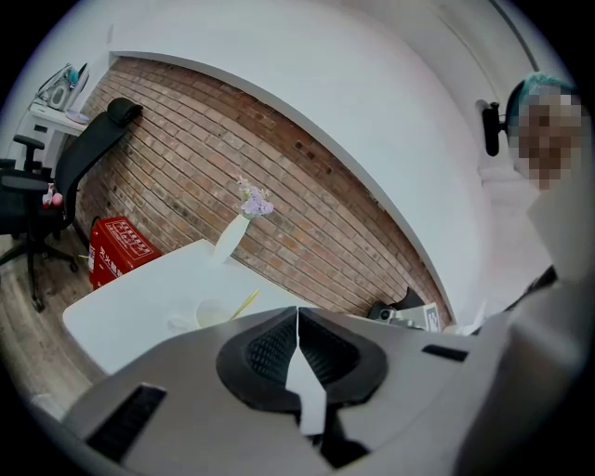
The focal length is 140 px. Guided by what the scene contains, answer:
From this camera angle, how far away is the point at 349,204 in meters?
0.72

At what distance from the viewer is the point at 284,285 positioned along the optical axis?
2.408 ft

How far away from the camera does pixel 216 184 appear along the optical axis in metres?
0.58

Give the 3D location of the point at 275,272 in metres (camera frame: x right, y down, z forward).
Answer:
(-0.116, 0.178, 0.711)

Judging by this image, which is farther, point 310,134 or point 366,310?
point 366,310

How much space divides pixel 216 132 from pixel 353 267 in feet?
3.40

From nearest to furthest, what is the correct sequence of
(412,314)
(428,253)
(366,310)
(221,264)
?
(412,314)
(221,264)
(428,253)
(366,310)

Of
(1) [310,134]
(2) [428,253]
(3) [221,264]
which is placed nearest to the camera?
(3) [221,264]

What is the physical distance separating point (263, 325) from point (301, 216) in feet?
2.07

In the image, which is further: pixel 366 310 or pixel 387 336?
pixel 366 310

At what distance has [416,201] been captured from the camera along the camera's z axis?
25.07 inches

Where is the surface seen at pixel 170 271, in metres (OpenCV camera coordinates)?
(-0.358, 0.094, 0.310)

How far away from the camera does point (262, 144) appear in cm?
58.6

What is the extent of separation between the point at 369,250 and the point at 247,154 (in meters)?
0.84

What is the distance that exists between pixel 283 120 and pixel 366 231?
0.74m

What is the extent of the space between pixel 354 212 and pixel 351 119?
0.46 meters

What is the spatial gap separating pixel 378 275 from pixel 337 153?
78.3cm

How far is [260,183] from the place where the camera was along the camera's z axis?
0.62m

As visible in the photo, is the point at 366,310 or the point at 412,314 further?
the point at 366,310

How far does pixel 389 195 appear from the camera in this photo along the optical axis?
1.961 feet

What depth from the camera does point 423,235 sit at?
0.70 meters

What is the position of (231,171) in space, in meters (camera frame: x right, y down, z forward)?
(-0.308, -0.314, 0.585)

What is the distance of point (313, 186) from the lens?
0.67 m
